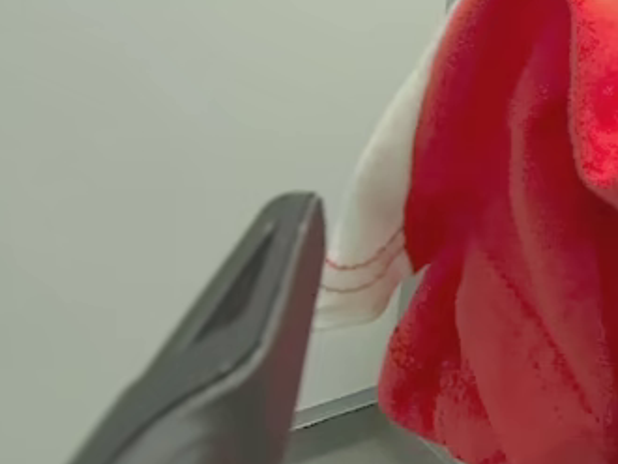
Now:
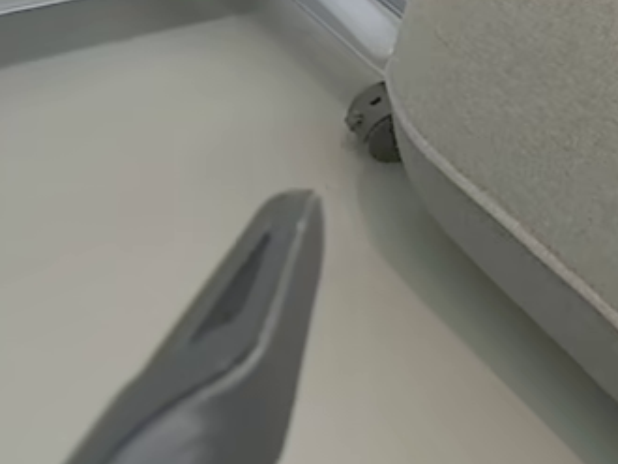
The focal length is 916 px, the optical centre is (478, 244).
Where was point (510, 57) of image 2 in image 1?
out of view
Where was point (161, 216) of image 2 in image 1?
out of view
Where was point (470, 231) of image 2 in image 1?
out of view
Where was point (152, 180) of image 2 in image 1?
out of view
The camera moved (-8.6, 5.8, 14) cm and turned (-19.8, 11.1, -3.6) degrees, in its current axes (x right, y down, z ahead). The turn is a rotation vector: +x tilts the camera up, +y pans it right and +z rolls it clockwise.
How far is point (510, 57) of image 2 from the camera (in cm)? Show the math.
Same point in image 1: out of view, so can't triangulate
Estimated depth ~ 48.4 cm
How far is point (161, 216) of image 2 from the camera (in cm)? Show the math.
Same point in image 1: out of view, so can't triangulate
Estimated depth ~ 61.0 cm
